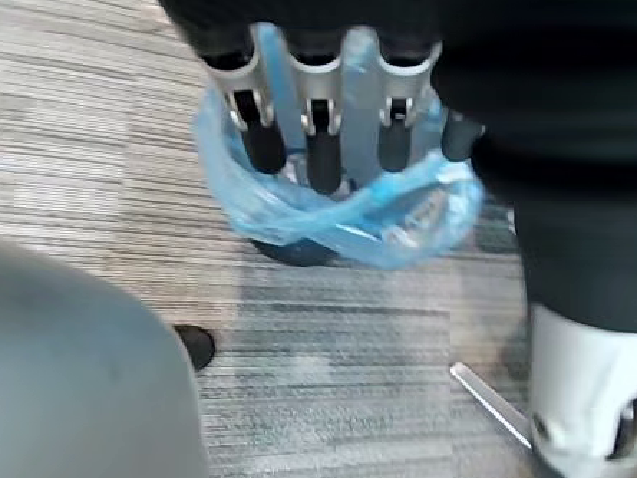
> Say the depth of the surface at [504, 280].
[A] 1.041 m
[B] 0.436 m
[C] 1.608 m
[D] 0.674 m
D
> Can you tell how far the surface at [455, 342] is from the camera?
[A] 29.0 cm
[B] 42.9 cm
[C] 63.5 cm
C
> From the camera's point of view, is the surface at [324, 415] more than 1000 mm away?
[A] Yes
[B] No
B
